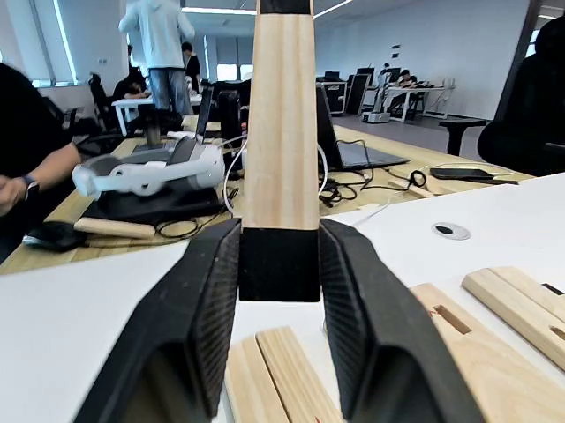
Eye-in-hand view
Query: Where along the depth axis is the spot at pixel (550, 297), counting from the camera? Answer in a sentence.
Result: The range from the camera to the spot at pixel (550, 297) is 300 millimeters.
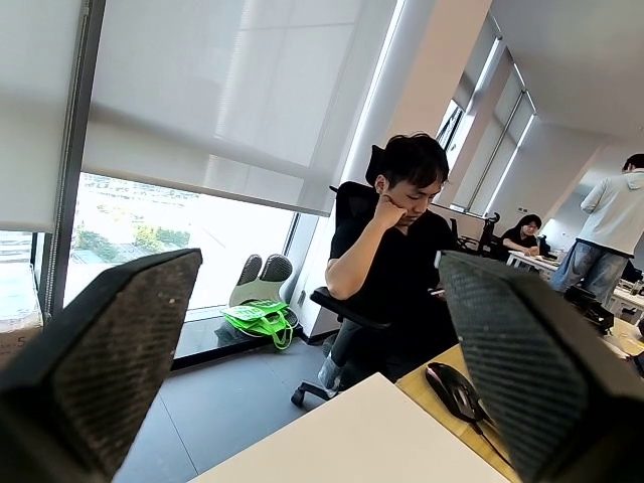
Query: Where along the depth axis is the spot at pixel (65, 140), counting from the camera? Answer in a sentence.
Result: The range from the camera to the spot at pixel (65, 140) is 783 millimeters.
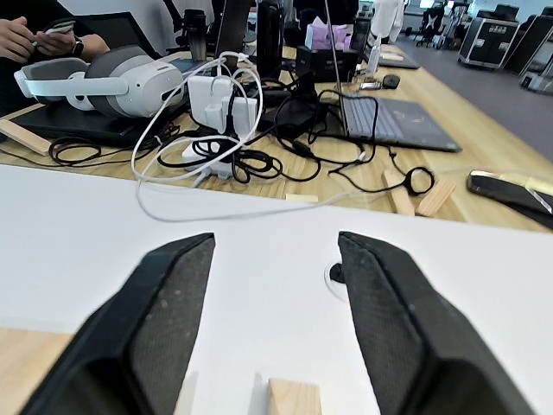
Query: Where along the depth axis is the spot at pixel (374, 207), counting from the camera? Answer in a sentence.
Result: The range from the camera to the spot at pixel (374, 207) is 398 millimeters.
